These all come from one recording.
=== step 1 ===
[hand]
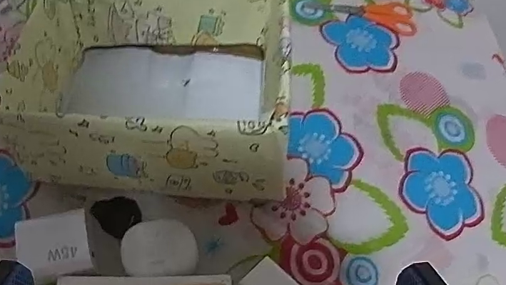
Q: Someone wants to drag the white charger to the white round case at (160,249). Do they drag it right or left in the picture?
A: right
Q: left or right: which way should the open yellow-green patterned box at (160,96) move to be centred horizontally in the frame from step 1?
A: right
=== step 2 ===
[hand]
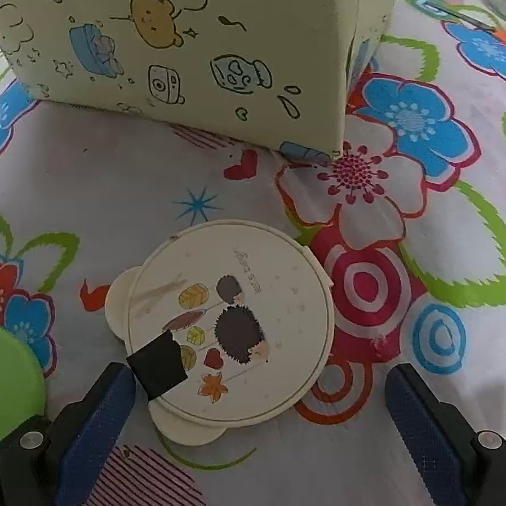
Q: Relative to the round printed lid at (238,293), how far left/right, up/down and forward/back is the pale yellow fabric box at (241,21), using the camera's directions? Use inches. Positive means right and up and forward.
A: [0.1, 3.2, -1.4]
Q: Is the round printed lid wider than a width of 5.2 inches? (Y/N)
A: N.
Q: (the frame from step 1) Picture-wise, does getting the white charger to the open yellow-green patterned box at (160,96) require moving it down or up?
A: up
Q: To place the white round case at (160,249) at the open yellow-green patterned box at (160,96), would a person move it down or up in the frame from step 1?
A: up
